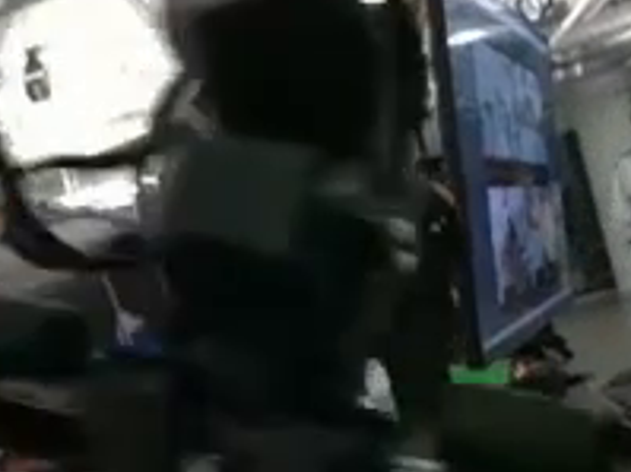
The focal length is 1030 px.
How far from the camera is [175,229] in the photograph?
259 millimetres

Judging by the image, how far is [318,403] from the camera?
10.59 inches

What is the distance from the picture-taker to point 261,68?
29.6 cm

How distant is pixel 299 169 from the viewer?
0.259 m

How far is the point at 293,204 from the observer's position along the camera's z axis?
0.258 metres

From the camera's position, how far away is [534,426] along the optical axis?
273 millimetres

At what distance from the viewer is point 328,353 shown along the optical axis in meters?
0.272

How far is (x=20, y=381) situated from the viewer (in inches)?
11.30

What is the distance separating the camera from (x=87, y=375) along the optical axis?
0.913ft
